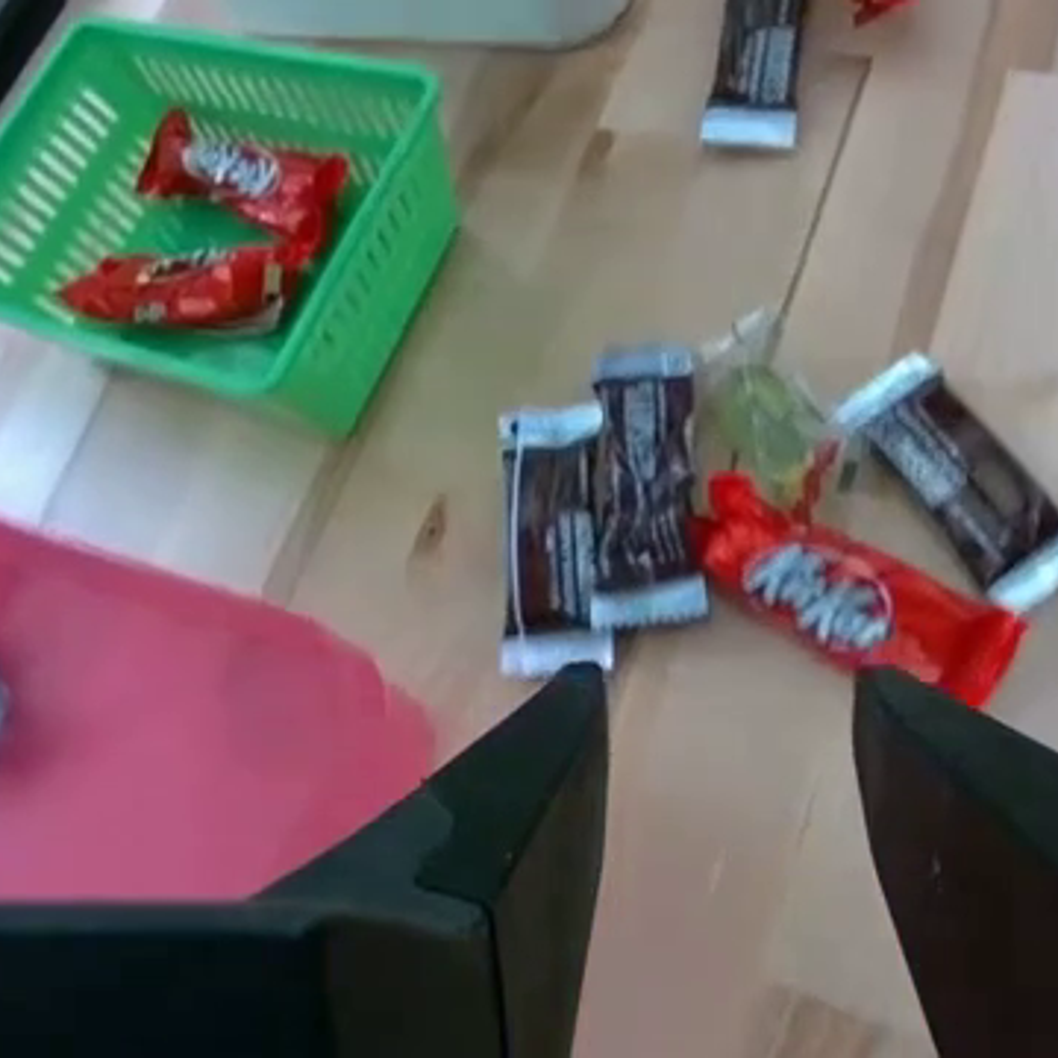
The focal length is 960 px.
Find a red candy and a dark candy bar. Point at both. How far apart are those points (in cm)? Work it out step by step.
Red candy: pixel (877, 615), depth ~ 24.1 cm
Dark candy bar: pixel (1021, 539), depth ~ 24.6 cm
Offset in the image plane ~ 4.3 cm
Depth offset = 24.6 - 24.1 = 0.5 cm
Straight-line distance = sqrt(offset in the image plane**2 + depth offset**2) = sqrt(4.3**2 + 0.5**2) = 4.3 cm
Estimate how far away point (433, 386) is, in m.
0.31
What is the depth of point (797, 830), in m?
0.24
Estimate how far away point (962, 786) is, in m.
0.08
